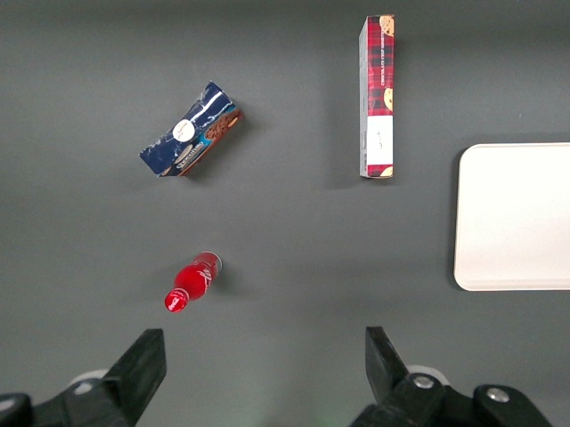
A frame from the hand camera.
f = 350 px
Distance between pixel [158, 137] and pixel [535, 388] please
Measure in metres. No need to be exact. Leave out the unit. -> 0.85
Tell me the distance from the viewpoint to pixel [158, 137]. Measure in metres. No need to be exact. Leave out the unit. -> 0.60
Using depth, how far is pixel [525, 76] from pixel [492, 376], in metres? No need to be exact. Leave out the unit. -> 0.56
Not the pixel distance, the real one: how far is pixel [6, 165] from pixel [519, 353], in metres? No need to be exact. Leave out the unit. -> 1.00
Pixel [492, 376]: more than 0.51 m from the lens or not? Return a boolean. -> true
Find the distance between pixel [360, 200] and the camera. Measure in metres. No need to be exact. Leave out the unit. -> 0.62
